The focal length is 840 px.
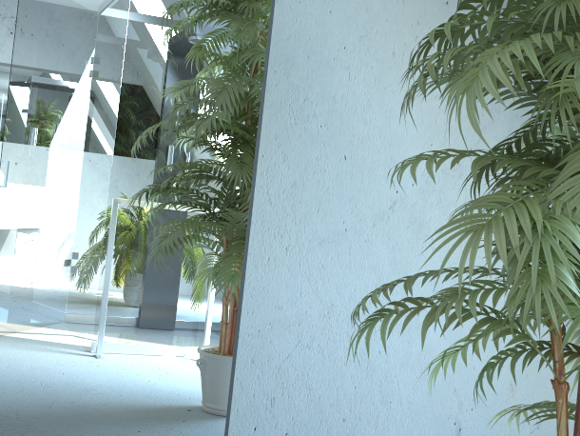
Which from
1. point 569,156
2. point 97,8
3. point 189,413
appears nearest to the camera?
point 569,156

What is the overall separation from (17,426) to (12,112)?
0.86 meters

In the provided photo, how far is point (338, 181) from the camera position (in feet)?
8.65

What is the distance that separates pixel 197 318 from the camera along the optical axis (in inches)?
98.2

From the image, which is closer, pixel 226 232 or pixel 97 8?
pixel 97 8

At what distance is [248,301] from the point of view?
254 centimetres

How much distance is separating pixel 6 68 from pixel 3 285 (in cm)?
59

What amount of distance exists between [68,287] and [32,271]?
0.11 metres

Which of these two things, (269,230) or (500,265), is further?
(500,265)

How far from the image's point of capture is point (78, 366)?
236cm

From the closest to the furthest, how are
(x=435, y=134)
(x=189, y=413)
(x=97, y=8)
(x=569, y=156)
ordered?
(x=569, y=156)
(x=97, y=8)
(x=189, y=413)
(x=435, y=134)

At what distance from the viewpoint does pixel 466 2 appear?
1.81 meters

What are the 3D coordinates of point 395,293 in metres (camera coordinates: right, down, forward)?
(0.33, 0.24, 2.74)

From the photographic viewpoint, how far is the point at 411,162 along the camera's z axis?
1626 mm

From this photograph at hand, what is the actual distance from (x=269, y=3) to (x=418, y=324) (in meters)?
1.13

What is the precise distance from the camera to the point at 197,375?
2504 millimetres

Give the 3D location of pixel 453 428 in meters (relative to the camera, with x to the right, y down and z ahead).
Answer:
(0.54, 0.70, 2.85)

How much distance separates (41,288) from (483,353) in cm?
147

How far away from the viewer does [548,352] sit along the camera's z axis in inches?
68.4

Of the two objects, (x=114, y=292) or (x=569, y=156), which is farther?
(x=114, y=292)

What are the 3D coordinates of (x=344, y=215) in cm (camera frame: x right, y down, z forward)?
(17, -1, 265)

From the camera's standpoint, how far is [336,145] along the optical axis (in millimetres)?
2629

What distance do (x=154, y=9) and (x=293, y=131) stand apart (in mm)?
550
